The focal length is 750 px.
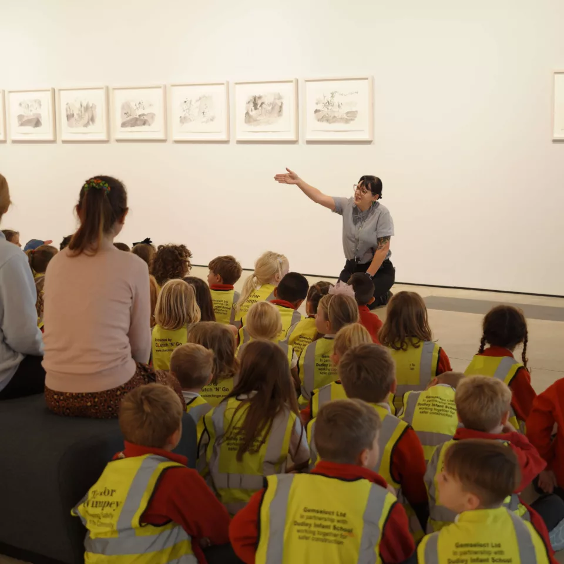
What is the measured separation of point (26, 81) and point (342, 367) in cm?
1042

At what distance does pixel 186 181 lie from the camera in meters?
10.5

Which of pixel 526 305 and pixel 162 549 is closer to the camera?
pixel 162 549

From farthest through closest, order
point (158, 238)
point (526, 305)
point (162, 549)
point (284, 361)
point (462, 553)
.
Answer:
1. point (158, 238)
2. point (526, 305)
3. point (284, 361)
4. point (162, 549)
5. point (462, 553)

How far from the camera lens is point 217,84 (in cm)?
1009

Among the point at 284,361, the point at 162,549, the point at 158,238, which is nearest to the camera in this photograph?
the point at 162,549

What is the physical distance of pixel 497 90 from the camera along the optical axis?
836cm

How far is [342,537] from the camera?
2088mm

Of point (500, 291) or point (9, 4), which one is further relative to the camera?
point (9, 4)

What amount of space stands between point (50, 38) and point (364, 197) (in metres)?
6.63

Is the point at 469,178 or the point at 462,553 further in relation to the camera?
the point at 469,178

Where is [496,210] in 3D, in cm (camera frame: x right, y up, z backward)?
(247, 82, -859)

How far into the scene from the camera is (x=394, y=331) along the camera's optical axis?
12.5 ft

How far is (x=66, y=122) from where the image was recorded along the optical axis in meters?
11.4

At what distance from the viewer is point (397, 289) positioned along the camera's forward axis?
29.0 ft

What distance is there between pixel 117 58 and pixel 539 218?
251 inches

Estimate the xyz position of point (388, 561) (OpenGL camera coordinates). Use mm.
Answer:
(312, -823, -2197)

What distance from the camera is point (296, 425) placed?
2.84m

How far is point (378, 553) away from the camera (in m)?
2.12

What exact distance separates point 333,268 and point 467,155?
87.4 inches

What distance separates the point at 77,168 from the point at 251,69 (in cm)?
334

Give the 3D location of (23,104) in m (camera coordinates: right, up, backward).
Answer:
(-4.06, 2.79, -11.76)

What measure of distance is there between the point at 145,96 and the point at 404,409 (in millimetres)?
8501
